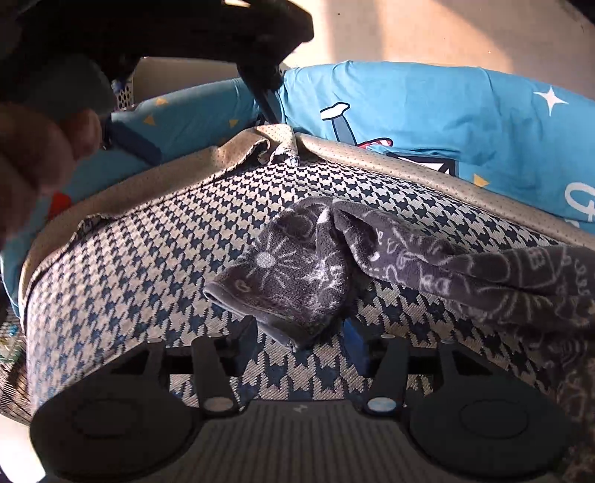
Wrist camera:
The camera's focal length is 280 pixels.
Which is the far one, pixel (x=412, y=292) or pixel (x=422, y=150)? pixel (x=422, y=150)
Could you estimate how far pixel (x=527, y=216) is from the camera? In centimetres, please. about 23.0 cm
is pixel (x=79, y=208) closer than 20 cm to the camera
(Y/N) N
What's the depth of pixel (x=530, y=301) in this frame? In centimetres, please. about 11.9 cm
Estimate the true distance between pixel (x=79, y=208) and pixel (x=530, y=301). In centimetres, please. about 51.7 cm
